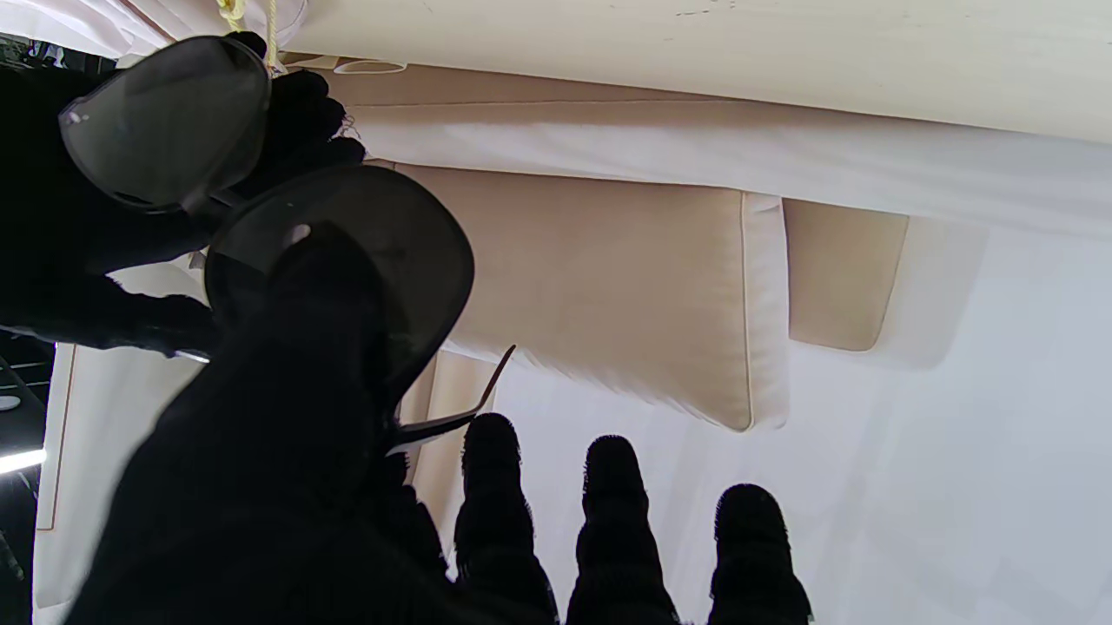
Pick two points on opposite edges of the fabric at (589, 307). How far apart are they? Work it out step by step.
Real size: about 20.6 cm
Endpoints: (584, 380), (599, 181)
Size in the image = sqrt((599 - 584)^2 + (380 - 181)^2) = 200 px
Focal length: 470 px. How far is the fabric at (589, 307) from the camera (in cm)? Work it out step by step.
Depth = focal length * real size / size in the image = 470 * 20.6 / 200 = 48.4 cm
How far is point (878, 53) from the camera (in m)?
0.292
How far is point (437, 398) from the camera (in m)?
0.609
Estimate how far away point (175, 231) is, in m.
0.210
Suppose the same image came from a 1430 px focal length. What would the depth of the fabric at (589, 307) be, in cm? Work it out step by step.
Depth = focal length * real size / size in the image = 1430 * 20.6 / 200 = 147.3 cm
